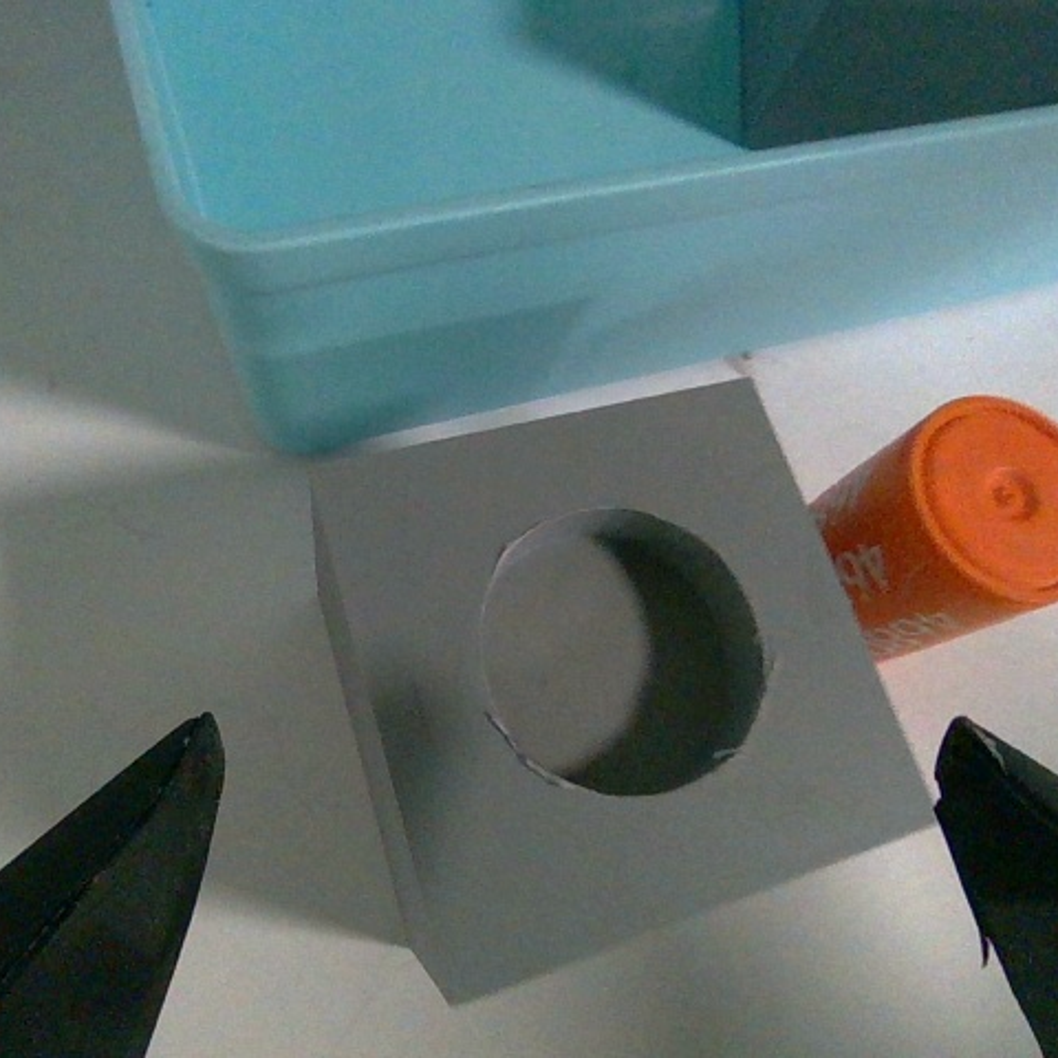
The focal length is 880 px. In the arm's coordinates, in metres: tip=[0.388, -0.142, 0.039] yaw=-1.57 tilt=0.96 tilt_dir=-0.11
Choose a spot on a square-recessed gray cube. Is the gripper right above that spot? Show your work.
Square-recessed gray cube: pixel (754, 765)
Spot straight below the gripper: (491, 781)
Offset right in the image: about 0.044 m
Offset up in the image: about 0.005 m
Image right, in the arm's axes = (cos(yaw), sin(yaw)) = (cos(-1.57), sin(-1.57)) = (0.001, -1.000)
Image up, in the arm's axes = (-sin(yaw), cos(yaw)) = (1.000, 0.001)
Move = offset right * image right + offset up * image up = 0.044 * (0.001, -1.000) + 0.005 * (1.000, 0.001) = (0.005, -0.044) m
New position = tip + move = (0.388, -0.142) + (0.005, -0.044) = (0.393, -0.186) m
Length of the move = sqrt(0.005^2 + (-0.044)^2) = 0.044 m
Lined up (within 0.02 m)? 0.044 >= 0.02, so no
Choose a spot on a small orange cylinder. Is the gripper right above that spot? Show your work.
Small orange cylinder: pixel (970, 523)
Spot straight below the gripper: (491, 781)
Offset right in the image: about 0.097 m
Offset up in the image: about 0.055 m
Image right, in the arm's axes = (cos(yaw), sin(yaw)) = (cos(-1.57), sin(-1.57)) = (0.001, -1.000)
Image up, in the arm's axes = (-sin(yaw), cos(yaw)) = (1.000, 0.001)
Move = offset right * image right + offset up * image up = 0.097 * (0.001, -1.000) + 0.055 * (1.000, 0.001) = (0.055, -0.097) m
New position = tip + move = (0.388, -0.142) + (0.055, -0.097) = (0.443, -0.239) m
Length of the move = sqrt(0.055^2 + (-0.097)^2) = 0.112 m
Lined up (within 0.02 m)? 0.112 >= 0.02, so no
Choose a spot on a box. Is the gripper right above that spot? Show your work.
Box: pixel (435, 219)
Spot straight below the gripper: (491, 781)
Offset right in the image: about -0.016 m
Offset up in the image: about 0.088 m
Image right, in the arm's axes = (cos(yaw), sin(yaw)) = (cos(-1.57), sin(-1.57)) = (0.001, -1.000)
Image up, in the arm's axes = (-sin(yaw), cos(yaw)) = (1.000, 0.001)
Move = offset right * image right + offset up * image up = -0.016 * (0.001, -1.000) + 0.088 * (1.000, 0.001) = (0.088, 0.016) m
New position = tip + move = (0.388, -0.142) + (0.088, 0.016) = (0.476, -0.126) m
Length of the move = sqrt(0.088^2 + 0.016^2) = 0.089 m
Lined up (within 0.02 m)? 0.089 >= 0.02, so no
